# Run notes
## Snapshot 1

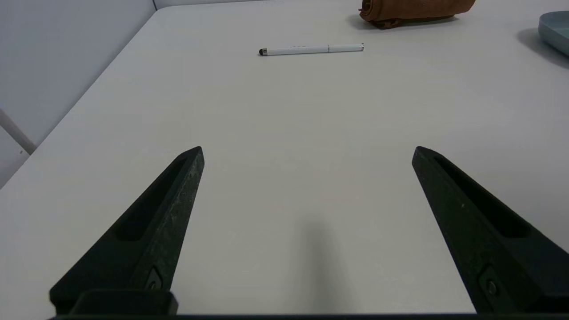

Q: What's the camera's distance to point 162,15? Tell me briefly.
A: 0.532 m.
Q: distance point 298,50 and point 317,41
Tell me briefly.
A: ~0.050 m
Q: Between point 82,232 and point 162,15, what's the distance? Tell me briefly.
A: They're about 0.463 m apart.
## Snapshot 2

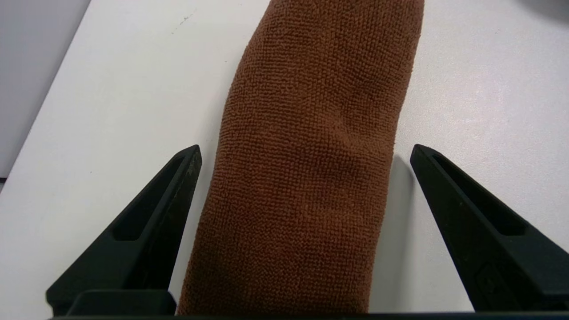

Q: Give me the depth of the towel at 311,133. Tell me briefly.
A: The depth is 0.095 m.
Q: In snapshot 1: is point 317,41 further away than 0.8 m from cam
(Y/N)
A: N
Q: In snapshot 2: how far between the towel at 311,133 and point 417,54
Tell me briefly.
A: Around 0.096 m.
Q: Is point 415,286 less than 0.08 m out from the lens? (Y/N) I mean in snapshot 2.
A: N
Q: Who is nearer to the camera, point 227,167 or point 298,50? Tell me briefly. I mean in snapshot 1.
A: Point 227,167.
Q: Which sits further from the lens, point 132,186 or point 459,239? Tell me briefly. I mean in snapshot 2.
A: Farther: point 132,186
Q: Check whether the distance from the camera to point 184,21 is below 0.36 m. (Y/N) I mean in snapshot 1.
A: N
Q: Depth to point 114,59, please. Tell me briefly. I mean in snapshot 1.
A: 0.426 m or so.
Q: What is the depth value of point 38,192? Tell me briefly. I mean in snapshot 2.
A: 0.158 m or so.
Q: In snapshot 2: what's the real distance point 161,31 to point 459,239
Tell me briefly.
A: They're about 0.180 m apart.
